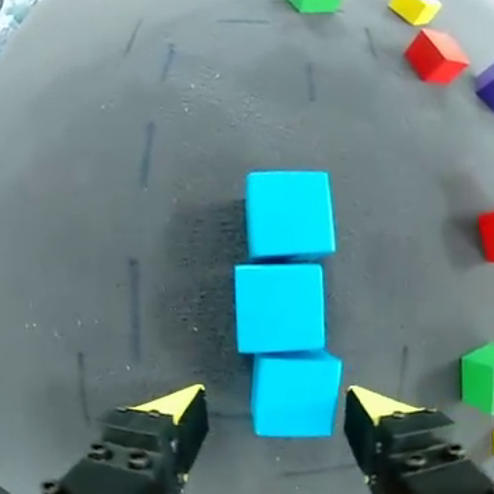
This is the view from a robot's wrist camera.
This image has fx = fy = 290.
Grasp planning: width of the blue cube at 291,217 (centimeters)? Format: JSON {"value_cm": 3.0}
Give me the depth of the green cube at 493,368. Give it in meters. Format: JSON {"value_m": 0.110}
